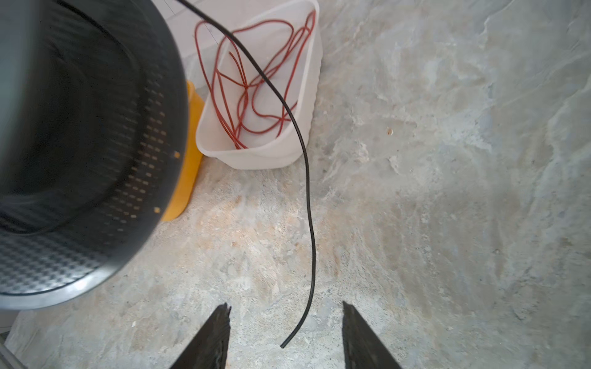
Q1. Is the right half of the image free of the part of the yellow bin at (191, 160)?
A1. Yes.

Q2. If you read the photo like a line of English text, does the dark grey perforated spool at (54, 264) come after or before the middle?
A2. Before.

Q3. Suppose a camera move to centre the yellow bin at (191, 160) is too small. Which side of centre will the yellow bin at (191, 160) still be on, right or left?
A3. Left.

